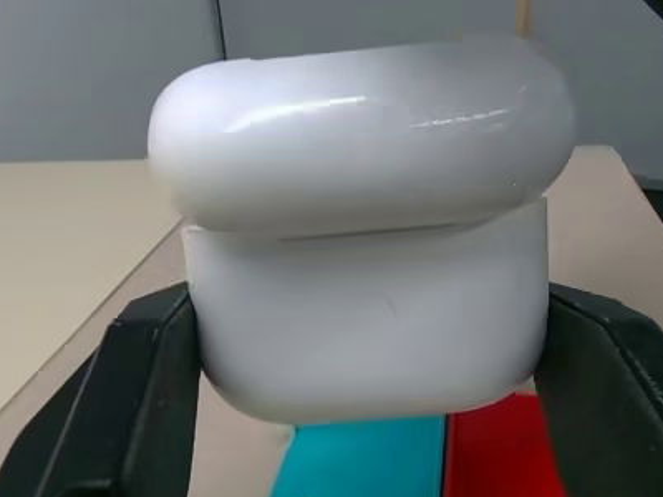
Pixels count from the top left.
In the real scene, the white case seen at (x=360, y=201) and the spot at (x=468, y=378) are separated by 2.9 cm, point to point.
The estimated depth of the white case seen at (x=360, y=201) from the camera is 7.3 cm.
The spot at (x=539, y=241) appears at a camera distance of 8.5 cm.
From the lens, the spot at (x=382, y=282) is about 8.4 cm away.
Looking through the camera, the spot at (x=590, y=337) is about 7.9 cm away.
